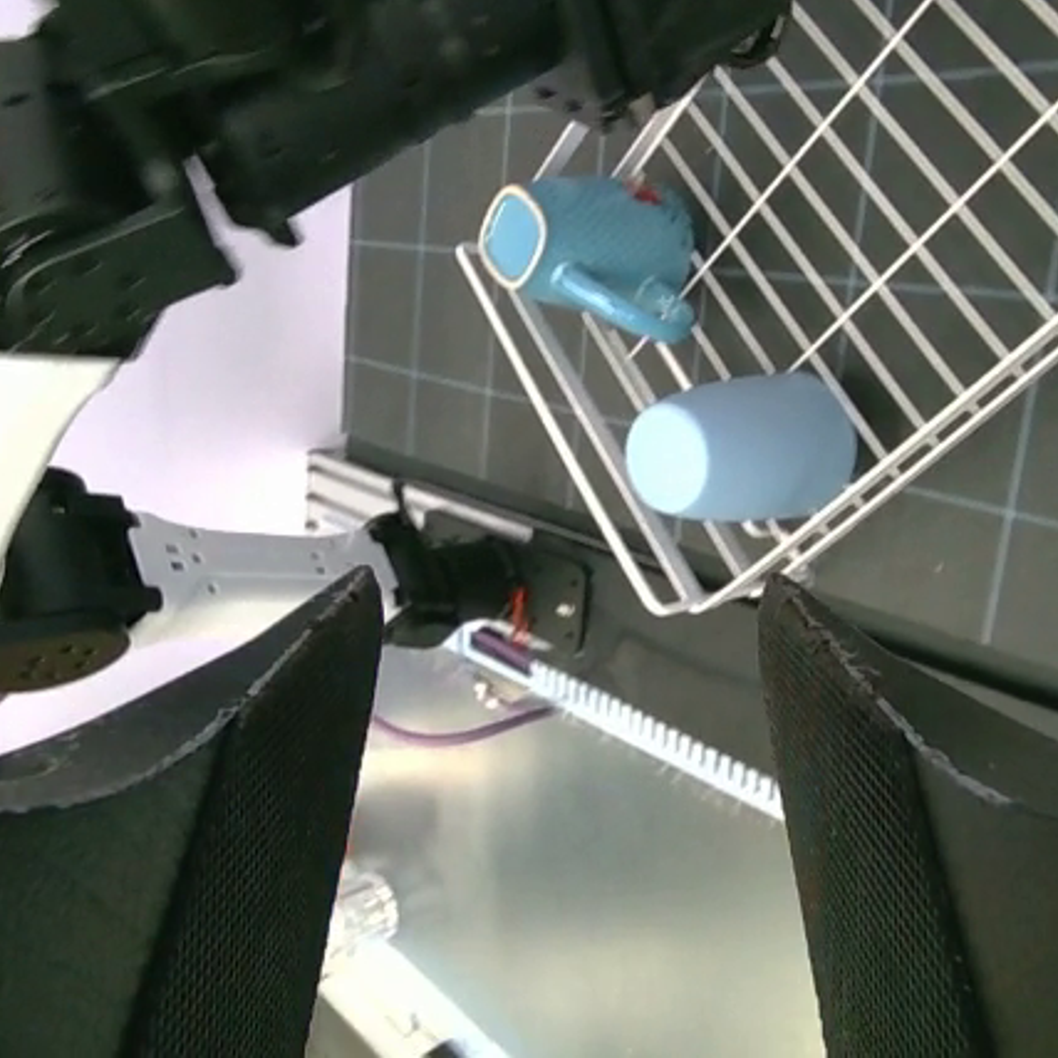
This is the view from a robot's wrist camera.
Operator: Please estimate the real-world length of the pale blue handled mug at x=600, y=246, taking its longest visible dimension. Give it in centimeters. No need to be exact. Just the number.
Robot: 12
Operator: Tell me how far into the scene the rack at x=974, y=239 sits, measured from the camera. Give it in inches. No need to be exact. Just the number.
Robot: 19
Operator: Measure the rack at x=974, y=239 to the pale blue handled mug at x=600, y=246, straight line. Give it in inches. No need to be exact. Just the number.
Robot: 8
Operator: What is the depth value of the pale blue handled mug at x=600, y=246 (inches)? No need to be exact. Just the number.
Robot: 21
